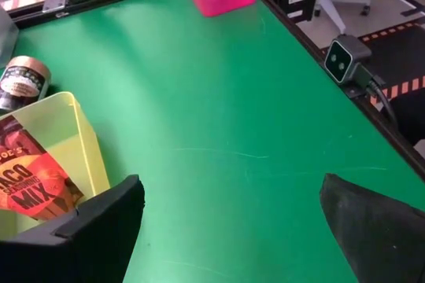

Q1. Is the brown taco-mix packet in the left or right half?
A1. Left

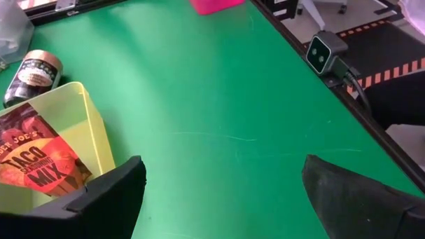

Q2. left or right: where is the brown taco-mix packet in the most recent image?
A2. Left

